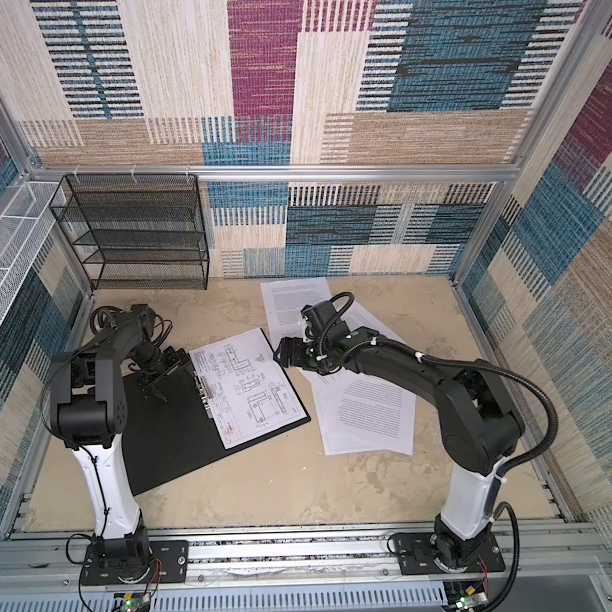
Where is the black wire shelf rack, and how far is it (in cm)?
(128, 232), 113.1 cm
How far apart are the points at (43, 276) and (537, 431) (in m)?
1.312
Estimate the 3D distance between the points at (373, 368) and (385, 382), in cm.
37.3
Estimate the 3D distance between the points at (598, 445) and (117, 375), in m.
0.916
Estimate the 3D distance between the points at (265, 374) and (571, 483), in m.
0.716
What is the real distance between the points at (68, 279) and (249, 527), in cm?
86.6
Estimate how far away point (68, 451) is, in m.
0.900
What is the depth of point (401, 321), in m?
1.129
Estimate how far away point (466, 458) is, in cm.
52.0
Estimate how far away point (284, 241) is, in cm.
117.2
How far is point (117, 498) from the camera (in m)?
0.610
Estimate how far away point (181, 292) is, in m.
1.212
